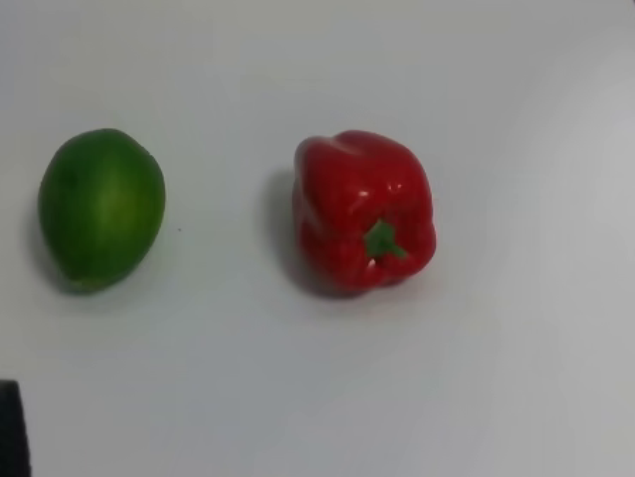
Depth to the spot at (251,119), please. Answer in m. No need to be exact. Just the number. 0.54
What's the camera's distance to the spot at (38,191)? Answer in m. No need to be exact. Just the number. 0.50
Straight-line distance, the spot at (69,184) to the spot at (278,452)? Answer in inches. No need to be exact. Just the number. 7
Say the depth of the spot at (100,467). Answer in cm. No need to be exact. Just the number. 40
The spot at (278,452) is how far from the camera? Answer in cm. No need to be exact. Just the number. 40
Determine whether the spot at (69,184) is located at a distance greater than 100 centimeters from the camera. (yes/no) No.
